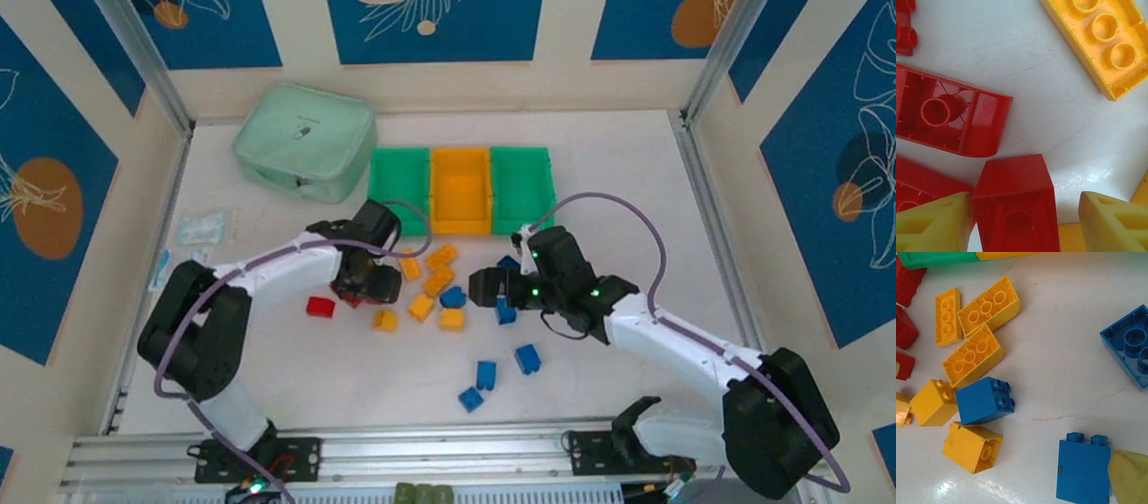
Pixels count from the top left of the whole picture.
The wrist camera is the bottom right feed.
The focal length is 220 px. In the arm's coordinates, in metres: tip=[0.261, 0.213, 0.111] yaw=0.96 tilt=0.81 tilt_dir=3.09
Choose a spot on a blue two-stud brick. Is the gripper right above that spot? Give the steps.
Blue two-stud brick: pixel (1082, 473)
Spot straight below the gripper: (1058, 444)
Gap right in the image ≈ 0.023 m
Gap up in the image ≈ -0.016 m
Image right, in the arm's axes = (cos(yaw), sin(yaw)) = (cos(0.96), sin(0.96)) = (0.574, 0.819)
Image up, in the arm's axes = (-sin(yaw), cos(yaw)) = (-0.819, 0.574)
Move = gap right × image right + gap up × image up = 0.023 × (0.574, 0.819) + (-0.016) × (-0.819, 0.574) = (0.026, 0.010) m
Target = tip + move = (0.261, 0.213) + (0.026, 0.010) = (0.287, 0.223) m
Length of the move = √(0.026² + 0.010²) = 0.028 m
Lined up (within 0.02 m)? 0.028 ≥ 0.02, so no
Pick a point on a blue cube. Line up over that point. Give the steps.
Blue cube: pixel (984, 400)
Spot straight below the gripper: (1058, 444)
Gap right in the image ≈ -0.053 m
Gap up in the image ≈ 0.035 m
Image right, in the arm's axes = (cos(yaw), sin(yaw)) = (cos(0.96), sin(0.96)) = (0.574, 0.819)
Image up, in the arm's axes = (-sin(yaw), cos(yaw)) = (-0.819, 0.574)
Move = gap right × image right + gap up × image up = -0.053 × (0.574, 0.819) + 0.035 × (-0.819, 0.574) = (-0.059, -0.023) m
Target = tip + move = (0.261, 0.213) + (-0.059, -0.023) = (0.202, 0.190) m
Length of the move = √((-0.059)² + (-0.023)²) = 0.063 m
Lined up to begin with (within 0.02 m)? 0.063 ≥ 0.02, so no
